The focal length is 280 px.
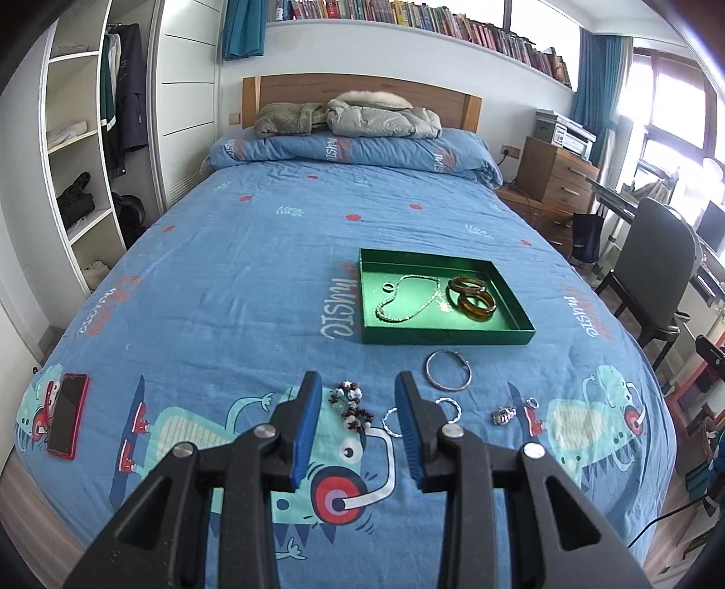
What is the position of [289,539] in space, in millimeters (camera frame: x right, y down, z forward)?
(-73, 245, 208)

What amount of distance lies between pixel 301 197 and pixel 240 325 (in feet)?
1.87

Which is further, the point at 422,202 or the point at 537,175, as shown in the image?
the point at 537,175

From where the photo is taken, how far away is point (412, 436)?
84 millimetres

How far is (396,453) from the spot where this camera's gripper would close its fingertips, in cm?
22.0

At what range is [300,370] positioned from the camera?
1.192 feet

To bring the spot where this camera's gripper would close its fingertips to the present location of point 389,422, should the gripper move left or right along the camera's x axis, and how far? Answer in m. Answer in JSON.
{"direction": "right", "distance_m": 0.038}

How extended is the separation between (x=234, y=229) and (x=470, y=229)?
26.94 inches

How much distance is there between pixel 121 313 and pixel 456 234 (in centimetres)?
85.2

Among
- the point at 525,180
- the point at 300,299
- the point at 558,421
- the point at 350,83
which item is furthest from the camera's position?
the point at 525,180

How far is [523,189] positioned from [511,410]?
1981 mm

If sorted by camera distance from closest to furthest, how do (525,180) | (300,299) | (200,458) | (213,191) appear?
(200,458), (300,299), (213,191), (525,180)

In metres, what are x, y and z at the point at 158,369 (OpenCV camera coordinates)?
(-0.304, 0.097, 0.335)

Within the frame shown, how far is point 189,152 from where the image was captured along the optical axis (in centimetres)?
124.4

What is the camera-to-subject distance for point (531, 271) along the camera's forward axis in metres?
0.64

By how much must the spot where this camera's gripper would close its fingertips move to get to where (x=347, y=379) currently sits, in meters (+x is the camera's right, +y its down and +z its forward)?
(-0.015, 0.064, 0.230)

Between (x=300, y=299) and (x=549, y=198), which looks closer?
(x=300, y=299)

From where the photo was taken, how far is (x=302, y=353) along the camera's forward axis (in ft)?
1.26

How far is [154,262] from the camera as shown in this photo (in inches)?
21.02

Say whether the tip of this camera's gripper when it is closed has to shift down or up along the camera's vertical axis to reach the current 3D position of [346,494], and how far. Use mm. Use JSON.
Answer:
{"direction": "down", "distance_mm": 173}

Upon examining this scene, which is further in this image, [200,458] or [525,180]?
[525,180]

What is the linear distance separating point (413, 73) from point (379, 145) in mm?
765

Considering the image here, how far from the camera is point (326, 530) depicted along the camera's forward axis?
22.0 cm

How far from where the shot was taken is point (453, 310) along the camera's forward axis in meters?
0.48

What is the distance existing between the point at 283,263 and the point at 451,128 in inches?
59.77

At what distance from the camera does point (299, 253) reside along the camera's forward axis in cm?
57.6

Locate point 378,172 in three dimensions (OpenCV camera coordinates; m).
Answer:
(0.091, -0.615, 1.184)
